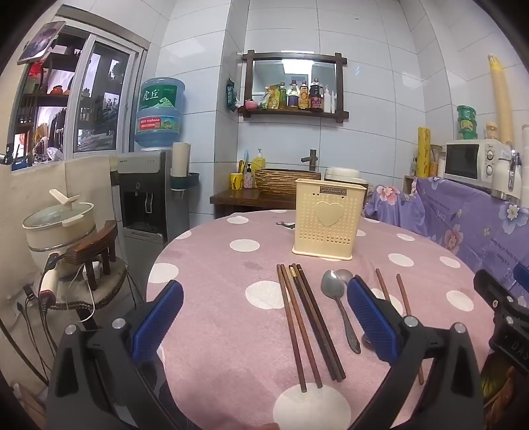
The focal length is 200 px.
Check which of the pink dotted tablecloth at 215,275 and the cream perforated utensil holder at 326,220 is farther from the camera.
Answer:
The cream perforated utensil holder.
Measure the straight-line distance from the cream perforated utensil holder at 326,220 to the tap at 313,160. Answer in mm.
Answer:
999mm.
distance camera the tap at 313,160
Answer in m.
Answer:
1.285m.
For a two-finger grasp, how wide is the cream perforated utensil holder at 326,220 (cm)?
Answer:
12.9cm.
